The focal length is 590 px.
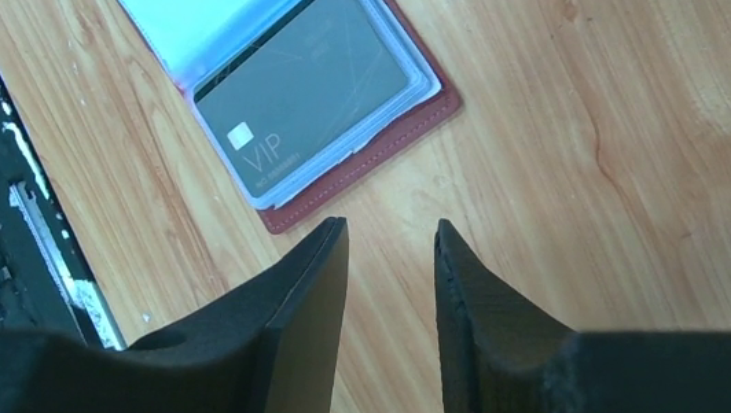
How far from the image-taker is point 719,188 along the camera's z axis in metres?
0.21

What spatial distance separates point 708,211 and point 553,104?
7.0 cm

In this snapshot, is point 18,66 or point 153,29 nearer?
point 153,29

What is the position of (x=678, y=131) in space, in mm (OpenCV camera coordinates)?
(117, -28, 210)

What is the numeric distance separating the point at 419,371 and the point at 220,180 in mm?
125

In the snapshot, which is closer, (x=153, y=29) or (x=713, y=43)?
(x=713, y=43)

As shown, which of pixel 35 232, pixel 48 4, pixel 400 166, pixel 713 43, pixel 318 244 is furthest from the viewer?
pixel 35 232

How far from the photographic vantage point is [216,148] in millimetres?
260

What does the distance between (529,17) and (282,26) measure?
0.325ft

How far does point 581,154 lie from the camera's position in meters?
0.22

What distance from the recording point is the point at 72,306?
0.32 meters

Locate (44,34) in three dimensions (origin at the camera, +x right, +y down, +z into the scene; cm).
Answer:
(-15.6, -8.4, 29.3)

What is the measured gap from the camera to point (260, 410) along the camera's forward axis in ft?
0.23

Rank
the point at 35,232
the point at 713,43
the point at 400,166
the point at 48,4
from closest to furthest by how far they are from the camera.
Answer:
the point at 713,43 < the point at 400,166 < the point at 48,4 < the point at 35,232

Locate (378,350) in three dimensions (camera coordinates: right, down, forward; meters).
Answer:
(0.007, 0.064, 0.271)

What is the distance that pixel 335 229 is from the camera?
140mm

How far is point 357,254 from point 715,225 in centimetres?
14.4

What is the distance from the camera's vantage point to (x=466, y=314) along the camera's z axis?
86 millimetres

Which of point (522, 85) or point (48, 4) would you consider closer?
point (522, 85)

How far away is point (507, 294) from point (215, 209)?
208 mm

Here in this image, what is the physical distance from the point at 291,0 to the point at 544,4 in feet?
0.33

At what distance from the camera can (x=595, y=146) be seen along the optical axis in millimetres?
221

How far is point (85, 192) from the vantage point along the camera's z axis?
11.98 inches
